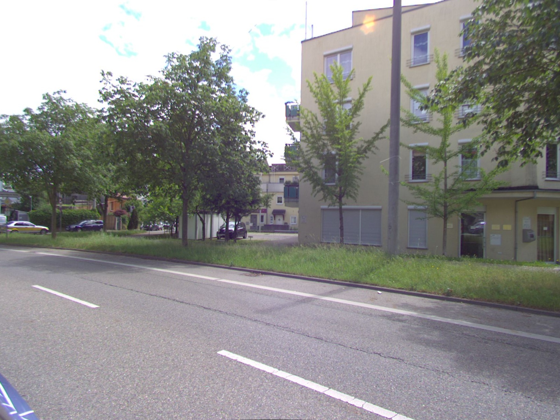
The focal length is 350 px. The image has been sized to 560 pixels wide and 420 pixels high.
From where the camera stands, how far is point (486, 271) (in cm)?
846

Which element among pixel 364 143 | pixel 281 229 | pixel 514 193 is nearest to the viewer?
pixel 514 193

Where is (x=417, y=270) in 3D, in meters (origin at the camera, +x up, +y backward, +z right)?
(-1.44, -8.67, 3.38)

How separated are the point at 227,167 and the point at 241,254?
308 cm

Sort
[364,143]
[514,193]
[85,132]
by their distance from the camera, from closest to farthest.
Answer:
[514,193] < [364,143] < [85,132]

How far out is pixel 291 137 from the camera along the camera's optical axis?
15475mm

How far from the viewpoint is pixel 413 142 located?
58.1 ft

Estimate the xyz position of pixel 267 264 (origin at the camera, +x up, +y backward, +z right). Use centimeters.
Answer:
(-159, -1053, -38)

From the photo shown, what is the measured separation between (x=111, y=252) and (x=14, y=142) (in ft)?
27.2

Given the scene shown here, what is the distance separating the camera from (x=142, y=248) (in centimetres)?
1546

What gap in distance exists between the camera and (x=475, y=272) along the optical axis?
8.56 meters

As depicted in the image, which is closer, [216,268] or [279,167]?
[216,268]

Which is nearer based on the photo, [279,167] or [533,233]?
[533,233]

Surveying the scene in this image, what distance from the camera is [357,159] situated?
16278 mm

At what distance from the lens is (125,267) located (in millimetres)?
10913

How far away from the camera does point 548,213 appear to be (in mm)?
15785

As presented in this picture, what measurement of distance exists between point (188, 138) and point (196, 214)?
8625 millimetres

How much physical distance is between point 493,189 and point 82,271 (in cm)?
1394

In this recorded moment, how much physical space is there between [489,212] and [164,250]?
14325 millimetres

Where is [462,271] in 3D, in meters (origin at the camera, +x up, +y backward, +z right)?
(-1.43, -8.39, 4.35)

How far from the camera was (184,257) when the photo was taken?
1276 cm

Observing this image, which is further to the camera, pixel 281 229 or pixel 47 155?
pixel 281 229

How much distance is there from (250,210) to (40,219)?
28104 millimetres
